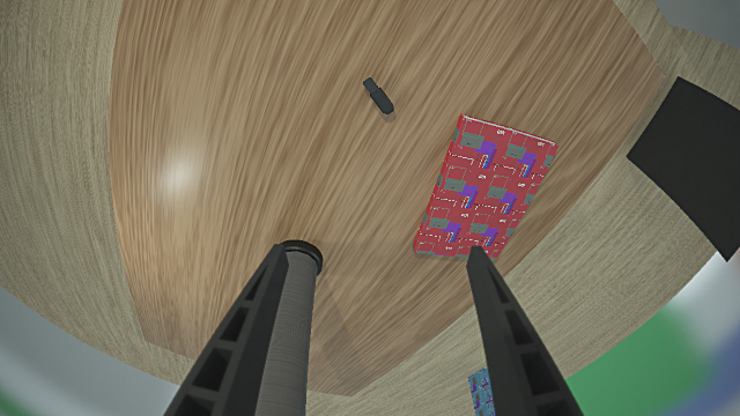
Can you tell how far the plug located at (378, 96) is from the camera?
0.35 m from the camera.
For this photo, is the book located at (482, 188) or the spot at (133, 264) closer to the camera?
The book located at (482, 188), I think.
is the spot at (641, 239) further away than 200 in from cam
No
